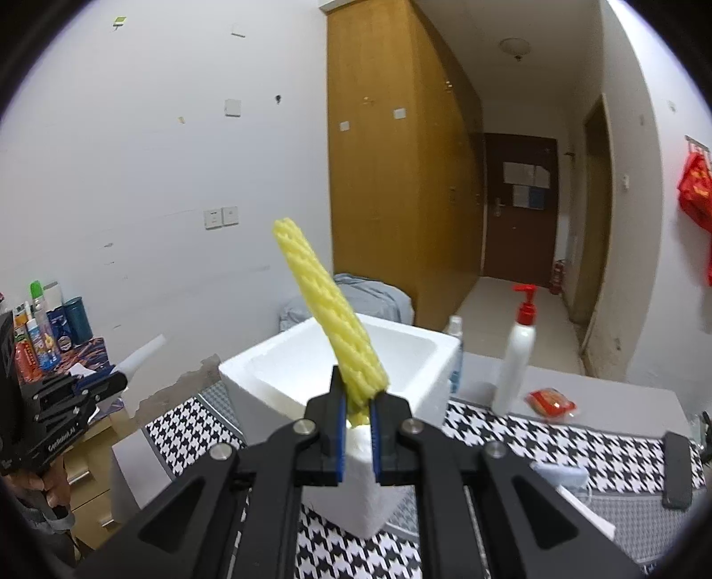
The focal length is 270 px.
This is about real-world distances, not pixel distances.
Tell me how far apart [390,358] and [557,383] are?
1.180 ft

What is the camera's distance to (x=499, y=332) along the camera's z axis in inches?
83.19

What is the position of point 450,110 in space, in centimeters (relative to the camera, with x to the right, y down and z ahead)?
(71.6, -146.5, 160.4)

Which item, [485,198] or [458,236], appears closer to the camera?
[458,236]

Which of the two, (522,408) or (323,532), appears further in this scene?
(522,408)

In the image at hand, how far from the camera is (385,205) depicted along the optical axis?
1441 millimetres

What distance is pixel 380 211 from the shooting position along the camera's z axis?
1.47 metres

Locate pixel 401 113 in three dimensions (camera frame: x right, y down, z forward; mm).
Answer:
(238, -1010, 1185)

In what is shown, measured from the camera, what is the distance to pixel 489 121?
9.180ft

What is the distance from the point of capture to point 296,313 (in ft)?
4.54

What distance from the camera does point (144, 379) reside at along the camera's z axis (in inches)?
33.62

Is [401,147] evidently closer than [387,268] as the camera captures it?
Yes

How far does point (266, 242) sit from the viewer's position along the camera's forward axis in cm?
130.3

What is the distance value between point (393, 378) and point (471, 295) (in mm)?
2919

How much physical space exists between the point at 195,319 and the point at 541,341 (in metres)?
2.44

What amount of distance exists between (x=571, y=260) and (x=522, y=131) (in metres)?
1.83

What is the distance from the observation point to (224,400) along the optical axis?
1.358ft
